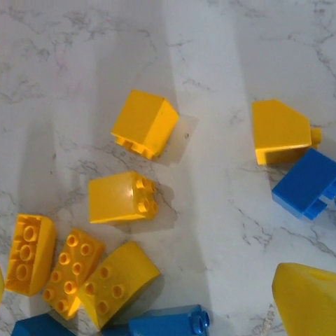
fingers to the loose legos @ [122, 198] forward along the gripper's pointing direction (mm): 96
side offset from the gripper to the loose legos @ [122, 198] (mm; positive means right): -11
